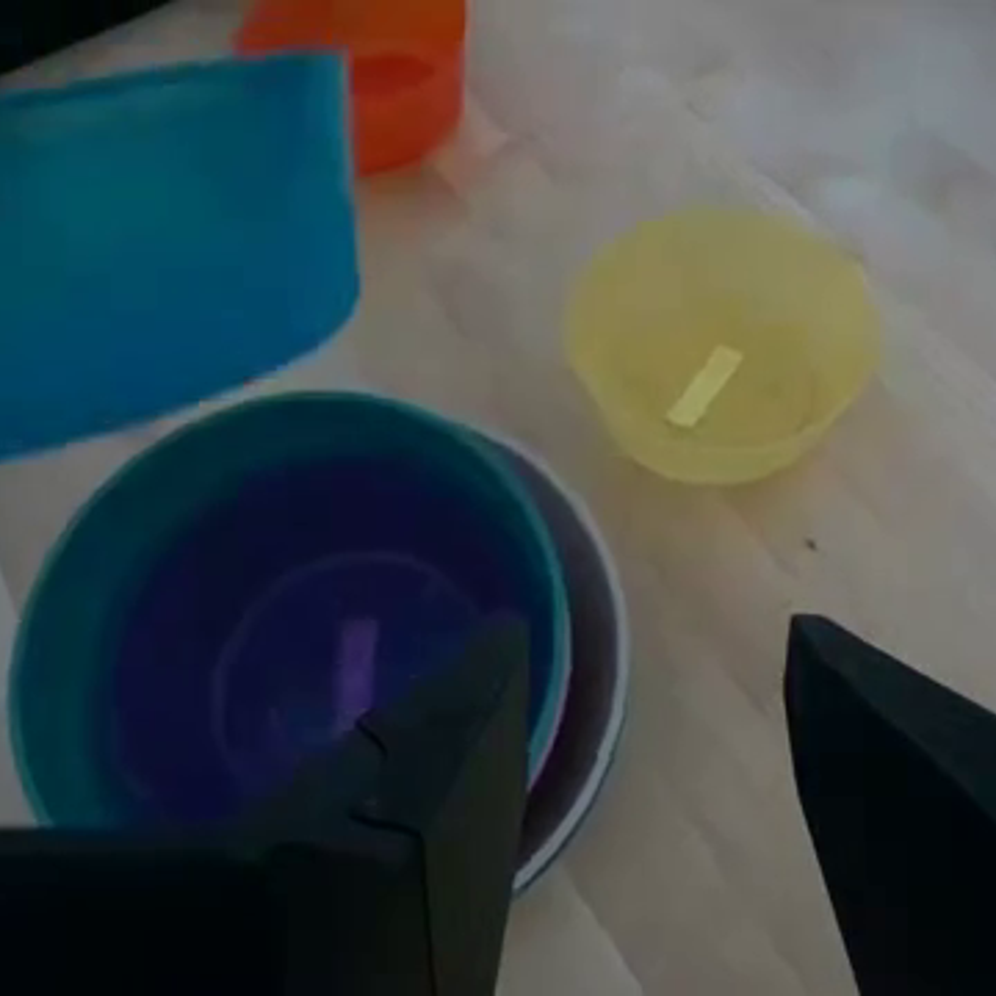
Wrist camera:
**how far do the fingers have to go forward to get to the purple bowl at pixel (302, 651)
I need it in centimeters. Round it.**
16 centimeters more.

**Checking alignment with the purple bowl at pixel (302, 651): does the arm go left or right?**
I'd say left.

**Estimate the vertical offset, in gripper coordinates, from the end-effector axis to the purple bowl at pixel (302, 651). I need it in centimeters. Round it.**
It's 9 centimeters down.

